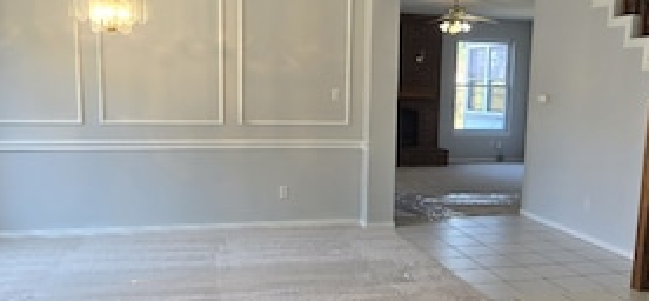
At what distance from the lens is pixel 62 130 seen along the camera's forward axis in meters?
5.22

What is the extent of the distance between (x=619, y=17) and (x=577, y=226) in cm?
179

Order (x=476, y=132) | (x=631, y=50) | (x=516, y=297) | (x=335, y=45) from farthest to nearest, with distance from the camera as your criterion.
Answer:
1. (x=476, y=132)
2. (x=335, y=45)
3. (x=631, y=50)
4. (x=516, y=297)

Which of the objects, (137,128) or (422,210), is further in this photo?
(422,210)

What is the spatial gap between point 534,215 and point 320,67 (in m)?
2.54

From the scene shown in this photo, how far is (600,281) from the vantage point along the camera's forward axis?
3984 mm

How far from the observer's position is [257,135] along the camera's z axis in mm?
5593

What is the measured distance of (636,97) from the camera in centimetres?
468

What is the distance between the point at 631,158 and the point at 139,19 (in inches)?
145

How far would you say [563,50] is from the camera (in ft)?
18.4

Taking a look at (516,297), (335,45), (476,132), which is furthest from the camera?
(476,132)

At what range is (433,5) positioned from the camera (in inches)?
374

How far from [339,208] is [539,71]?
7.63 ft

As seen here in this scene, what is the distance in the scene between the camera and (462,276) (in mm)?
4249

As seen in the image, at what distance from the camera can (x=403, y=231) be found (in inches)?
220

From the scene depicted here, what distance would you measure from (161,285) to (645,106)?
364 cm

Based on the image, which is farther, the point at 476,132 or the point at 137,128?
the point at 476,132

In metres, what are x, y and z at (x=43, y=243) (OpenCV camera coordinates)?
(-2.18, 0.73, 5.03)

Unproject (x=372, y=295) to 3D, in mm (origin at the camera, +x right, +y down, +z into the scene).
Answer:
(304, 892, 3848)

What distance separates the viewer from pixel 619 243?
480 cm

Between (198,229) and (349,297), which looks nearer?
(349,297)

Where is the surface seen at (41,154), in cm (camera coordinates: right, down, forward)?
(-226, 4, 522)

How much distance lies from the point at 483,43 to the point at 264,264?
25.7 ft
